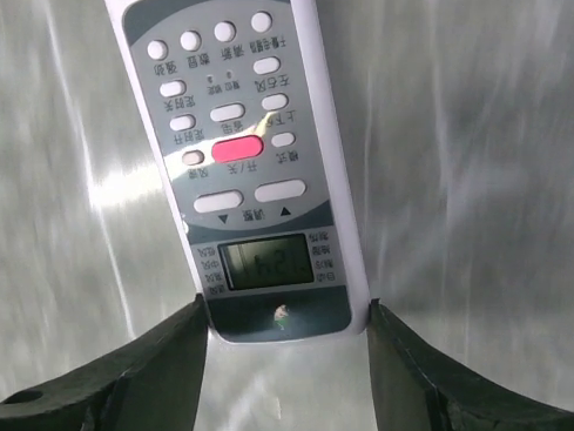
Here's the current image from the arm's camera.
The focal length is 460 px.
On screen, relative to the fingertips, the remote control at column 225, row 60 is higher.
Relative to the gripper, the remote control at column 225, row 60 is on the left.
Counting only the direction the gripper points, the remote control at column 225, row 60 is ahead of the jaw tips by 0.027 m.
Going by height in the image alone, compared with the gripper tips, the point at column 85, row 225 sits higher.
